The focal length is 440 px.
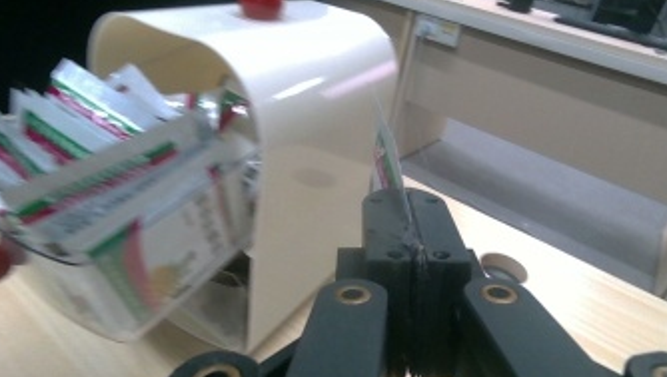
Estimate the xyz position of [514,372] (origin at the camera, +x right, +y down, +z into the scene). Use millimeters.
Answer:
(23, 23, 53)

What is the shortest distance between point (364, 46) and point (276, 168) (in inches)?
4.43

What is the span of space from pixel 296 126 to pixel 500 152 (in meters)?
2.166

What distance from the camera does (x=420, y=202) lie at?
111 millimetres

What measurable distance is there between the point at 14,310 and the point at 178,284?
0.616ft

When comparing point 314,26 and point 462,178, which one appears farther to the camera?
point 462,178

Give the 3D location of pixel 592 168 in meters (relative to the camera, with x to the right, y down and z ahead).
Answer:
(0.859, -0.066, 1.388)

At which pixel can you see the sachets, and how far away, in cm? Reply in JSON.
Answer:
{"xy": [106, 184], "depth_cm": 16.7}

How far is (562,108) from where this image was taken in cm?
137.3

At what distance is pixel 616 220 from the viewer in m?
1.775

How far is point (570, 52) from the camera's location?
4.210 feet

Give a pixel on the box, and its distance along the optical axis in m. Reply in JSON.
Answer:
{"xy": [316, 62], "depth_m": 0.238}

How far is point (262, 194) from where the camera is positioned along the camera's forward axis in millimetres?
217

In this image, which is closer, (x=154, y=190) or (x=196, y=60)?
(x=154, y=190)

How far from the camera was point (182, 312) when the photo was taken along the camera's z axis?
11.07 inches

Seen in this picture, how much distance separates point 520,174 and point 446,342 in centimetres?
213.2

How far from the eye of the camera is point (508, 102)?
1467 mm

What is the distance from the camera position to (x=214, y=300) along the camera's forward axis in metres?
0.268

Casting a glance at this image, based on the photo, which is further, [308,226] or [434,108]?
[434,108]
